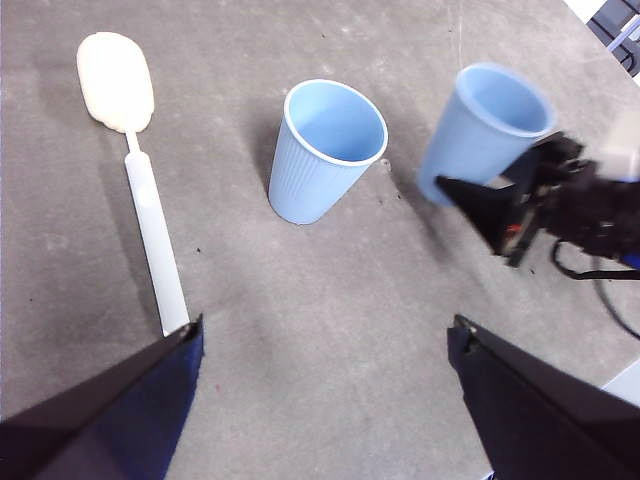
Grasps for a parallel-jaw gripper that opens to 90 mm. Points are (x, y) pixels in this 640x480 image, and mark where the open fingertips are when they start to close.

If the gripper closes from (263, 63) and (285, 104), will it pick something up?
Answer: No

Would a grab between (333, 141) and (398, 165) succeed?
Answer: Yes

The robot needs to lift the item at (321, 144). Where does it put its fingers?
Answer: [[273, 115], [349, 196]]

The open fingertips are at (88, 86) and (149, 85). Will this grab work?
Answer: No

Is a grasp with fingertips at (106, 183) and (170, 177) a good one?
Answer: Yes

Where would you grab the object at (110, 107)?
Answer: [[94, 153], [167, 150]]

